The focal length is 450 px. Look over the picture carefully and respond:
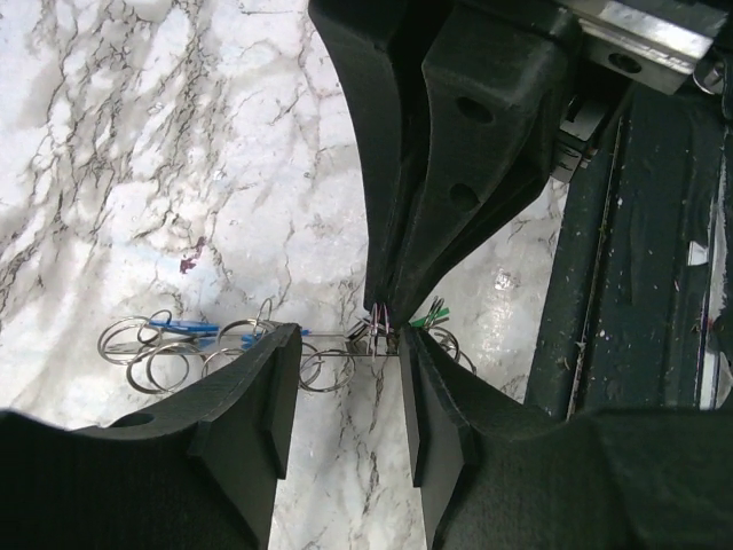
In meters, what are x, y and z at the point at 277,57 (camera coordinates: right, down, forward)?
(-0.065, -0.155, 0.311)

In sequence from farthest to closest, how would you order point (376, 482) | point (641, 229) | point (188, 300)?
point (641, 229) > point (188, 300) > point (376, 482)

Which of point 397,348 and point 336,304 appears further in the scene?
point 336,304

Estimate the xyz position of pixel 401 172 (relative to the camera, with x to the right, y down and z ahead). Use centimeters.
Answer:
(0.8, -3.0, 12.3)

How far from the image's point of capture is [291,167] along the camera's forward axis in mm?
286

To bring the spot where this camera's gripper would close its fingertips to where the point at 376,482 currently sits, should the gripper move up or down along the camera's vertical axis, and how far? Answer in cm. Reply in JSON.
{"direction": "down", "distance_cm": 8.7}

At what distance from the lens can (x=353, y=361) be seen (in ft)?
0.82

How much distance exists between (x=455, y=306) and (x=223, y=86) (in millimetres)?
214

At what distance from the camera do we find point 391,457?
0.778 feet

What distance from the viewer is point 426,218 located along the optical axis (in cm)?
12.8

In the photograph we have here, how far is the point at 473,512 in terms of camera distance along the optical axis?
64mm

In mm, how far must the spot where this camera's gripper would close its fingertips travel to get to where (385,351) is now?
27

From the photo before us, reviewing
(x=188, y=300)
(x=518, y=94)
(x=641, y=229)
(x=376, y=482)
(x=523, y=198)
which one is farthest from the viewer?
(x=641, y=229)

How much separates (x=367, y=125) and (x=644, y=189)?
0.815ft

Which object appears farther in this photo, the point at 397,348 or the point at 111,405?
the point at 111,405

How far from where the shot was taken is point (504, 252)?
272mm

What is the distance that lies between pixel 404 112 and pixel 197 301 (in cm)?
19.7

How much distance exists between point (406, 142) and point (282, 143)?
0.20m

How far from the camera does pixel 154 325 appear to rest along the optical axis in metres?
0.26

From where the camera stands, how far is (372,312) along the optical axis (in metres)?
0.17

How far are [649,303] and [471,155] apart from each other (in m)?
0.23

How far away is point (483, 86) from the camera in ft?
0.25

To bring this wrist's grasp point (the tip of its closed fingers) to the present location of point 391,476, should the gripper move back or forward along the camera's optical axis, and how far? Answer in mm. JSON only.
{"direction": "forward", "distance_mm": 86}

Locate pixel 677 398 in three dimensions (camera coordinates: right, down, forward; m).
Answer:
(0.172, 0.066, 0.249)

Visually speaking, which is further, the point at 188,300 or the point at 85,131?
the point at 85,131

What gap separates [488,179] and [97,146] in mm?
284

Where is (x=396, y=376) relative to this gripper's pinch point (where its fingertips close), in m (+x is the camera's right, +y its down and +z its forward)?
(0.021, 0.034, 0.100)
